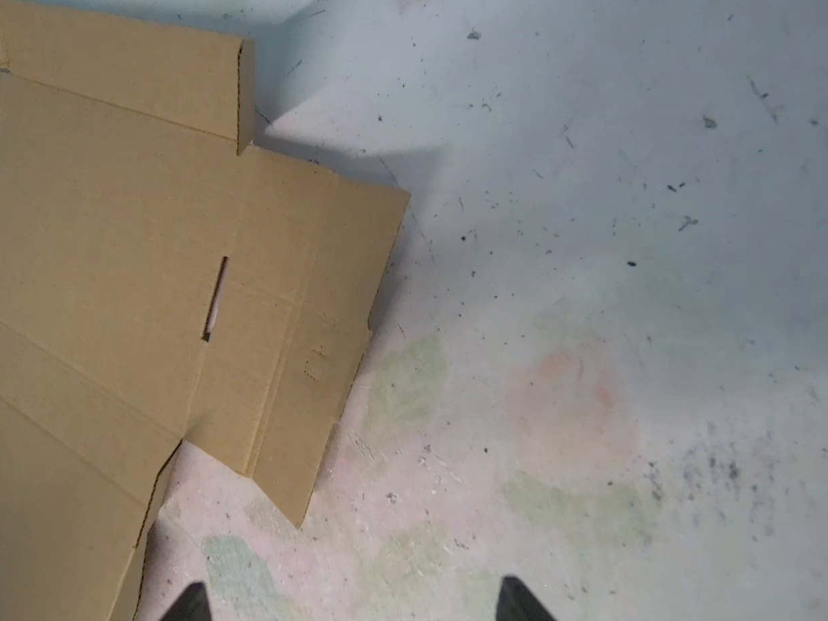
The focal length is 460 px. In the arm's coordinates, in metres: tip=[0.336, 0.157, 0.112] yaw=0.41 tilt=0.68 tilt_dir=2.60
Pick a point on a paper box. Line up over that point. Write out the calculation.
Paper box: at (81, 312)
Spot straight below the gripper: (446, 492)
Error right in the image ≈ -0.204 m
Error up in the image ≈ 0.079 m
Image right, in the arm's axes = (cos(yaw), sin(yaw)) = (cos(0.41), sin(0.41)) = (0.917, 0.399)
Image up, in the arm's axes = (-sin(yaw), cos(yaw)) = (-0.399, 0.917)
Move = error right × image right + error up × image up = -0.204 × (0.917, 0.399) + 0.079 × (-0.399, 0.917) = (-0.219, -0.009) m
New position = tip + move = (0.336, 0.157) + (-0.219, -0.009) = (0.117, 0.148) m
Length of the move = √((-0.219)² + (-0.009)²) = 0.219 m
Lined up to begin with (within 0.02 m)? 0.219 ≥ 0.02, so no
